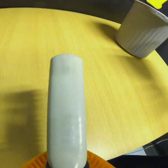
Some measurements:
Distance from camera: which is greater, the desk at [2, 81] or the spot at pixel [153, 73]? the spot at pixel [153, 73]
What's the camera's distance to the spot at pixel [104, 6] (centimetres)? 55.2 cm
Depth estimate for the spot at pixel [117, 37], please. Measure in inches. 18.8 in
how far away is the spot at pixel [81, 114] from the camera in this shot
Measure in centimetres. 11.7 cm
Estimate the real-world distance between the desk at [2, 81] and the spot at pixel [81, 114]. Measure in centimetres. 19.9 cm
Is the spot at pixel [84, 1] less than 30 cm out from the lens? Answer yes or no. no
